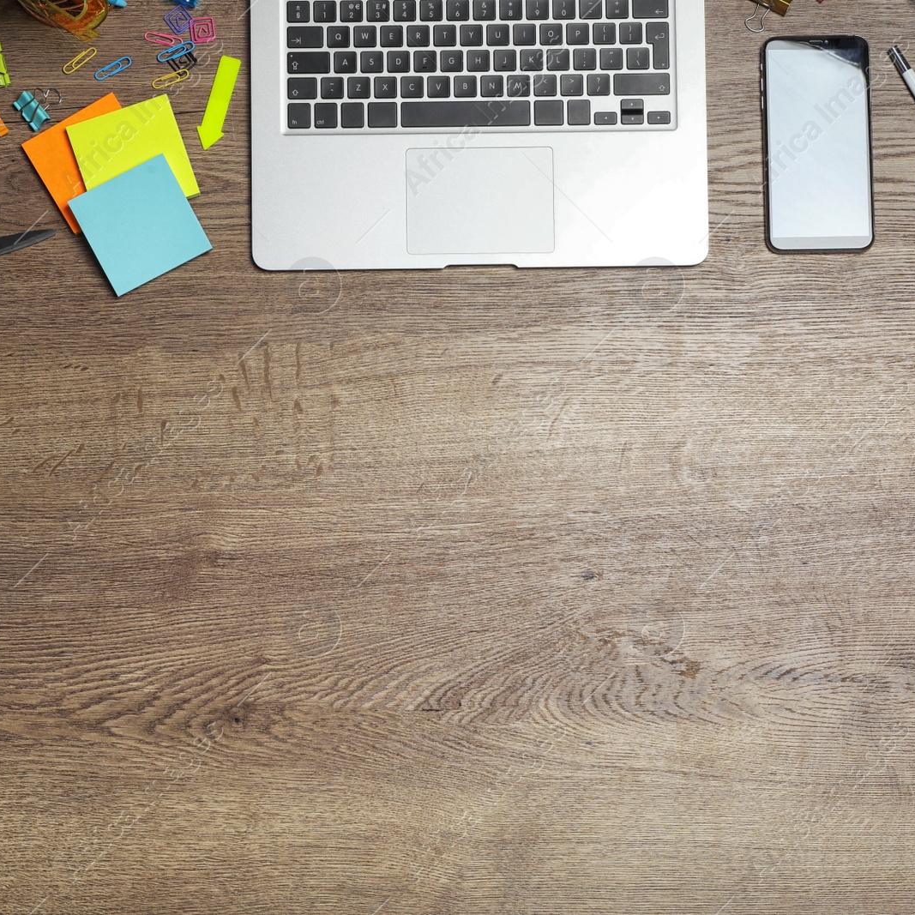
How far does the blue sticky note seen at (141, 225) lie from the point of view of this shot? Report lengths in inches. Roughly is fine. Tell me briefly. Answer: Roughly 28 in from the viewpoint.
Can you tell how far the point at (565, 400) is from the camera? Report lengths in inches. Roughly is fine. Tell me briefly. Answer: About 28 in.
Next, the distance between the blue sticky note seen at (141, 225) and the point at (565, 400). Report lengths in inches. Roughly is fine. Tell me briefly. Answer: Close to 13 in.
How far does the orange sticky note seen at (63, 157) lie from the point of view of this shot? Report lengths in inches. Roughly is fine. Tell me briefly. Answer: Depth: 28 in.
